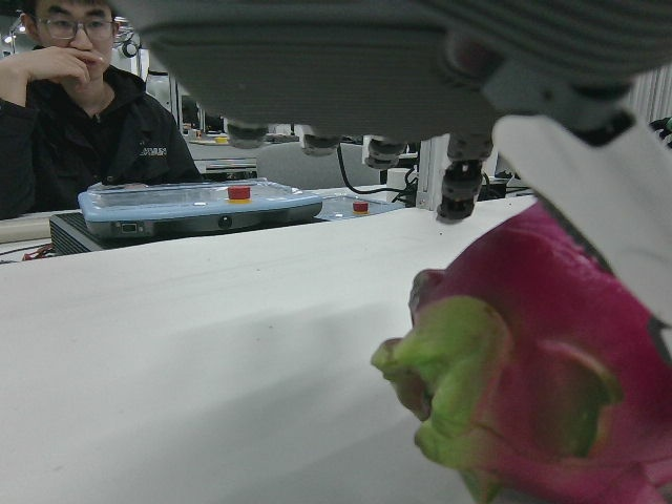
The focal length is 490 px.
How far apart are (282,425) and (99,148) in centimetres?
112.3

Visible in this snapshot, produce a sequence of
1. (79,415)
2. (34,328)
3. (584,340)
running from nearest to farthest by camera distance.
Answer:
(584,340), (79,415), (34,328)

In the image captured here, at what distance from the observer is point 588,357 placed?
0.11m

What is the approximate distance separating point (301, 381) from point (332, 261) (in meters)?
0.21

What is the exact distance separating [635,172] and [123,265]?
1.339ft

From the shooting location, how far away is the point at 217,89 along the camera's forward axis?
88 millimetres

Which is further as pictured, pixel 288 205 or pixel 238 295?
pixel 288 205

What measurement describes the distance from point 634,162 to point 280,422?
0.18 metres

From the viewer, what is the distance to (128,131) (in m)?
1.18

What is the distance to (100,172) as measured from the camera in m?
1.15

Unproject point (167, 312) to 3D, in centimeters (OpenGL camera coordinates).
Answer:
(-11.2, -4.1, -32.1)

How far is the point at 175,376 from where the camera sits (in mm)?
244

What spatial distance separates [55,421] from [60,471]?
0.04 meters

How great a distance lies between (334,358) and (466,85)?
0.668 ft

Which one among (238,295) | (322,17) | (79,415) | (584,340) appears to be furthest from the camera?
(238,295)

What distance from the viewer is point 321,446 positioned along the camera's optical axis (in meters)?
0.20

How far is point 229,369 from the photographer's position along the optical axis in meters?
0.25

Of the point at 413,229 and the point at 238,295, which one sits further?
the point at 413,229

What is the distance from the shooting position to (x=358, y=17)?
72 millimetres

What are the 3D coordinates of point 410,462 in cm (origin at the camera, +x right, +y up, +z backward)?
(2.8, -8.2, -18.7)

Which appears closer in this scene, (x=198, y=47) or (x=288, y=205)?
(x=198, y=47)

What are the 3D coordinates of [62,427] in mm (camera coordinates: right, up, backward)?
(-115, -74, -202)

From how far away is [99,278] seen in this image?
379 millimetres
